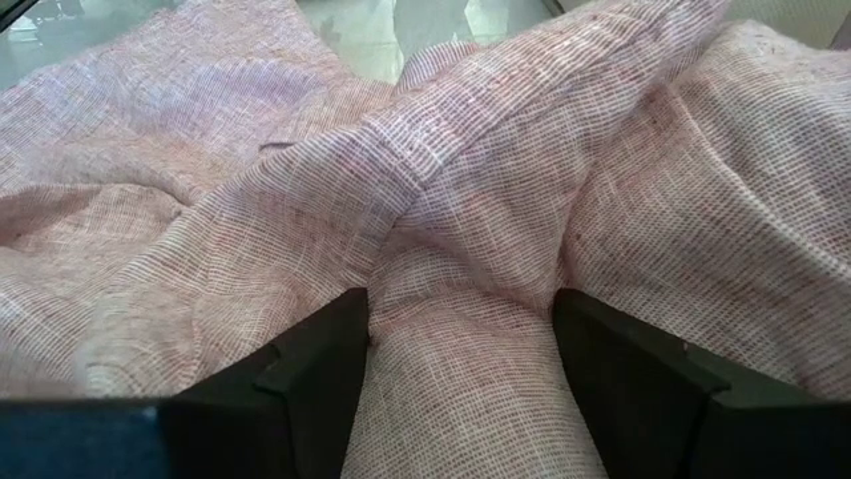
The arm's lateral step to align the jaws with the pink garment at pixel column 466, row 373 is 0.002m to the left.
